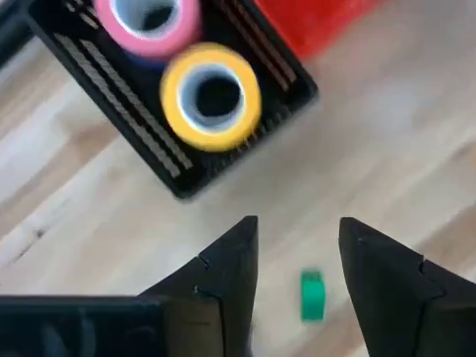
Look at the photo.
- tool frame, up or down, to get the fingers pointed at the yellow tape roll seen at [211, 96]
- up
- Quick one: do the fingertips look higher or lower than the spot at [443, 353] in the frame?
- higher
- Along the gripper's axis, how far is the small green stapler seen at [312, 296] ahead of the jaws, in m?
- ~0.109 metres
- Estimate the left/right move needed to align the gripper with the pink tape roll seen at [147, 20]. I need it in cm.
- left: 10.0 centimetres
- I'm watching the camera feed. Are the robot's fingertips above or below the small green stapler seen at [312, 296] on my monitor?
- above
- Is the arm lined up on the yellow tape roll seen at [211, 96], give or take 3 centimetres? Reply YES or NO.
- NO
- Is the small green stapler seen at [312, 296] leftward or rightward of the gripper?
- right
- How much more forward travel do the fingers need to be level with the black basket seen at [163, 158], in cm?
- ~10.8 centimetres
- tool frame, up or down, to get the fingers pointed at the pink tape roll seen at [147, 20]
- up
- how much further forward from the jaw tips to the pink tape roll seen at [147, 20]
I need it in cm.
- ~16.1 centimetres
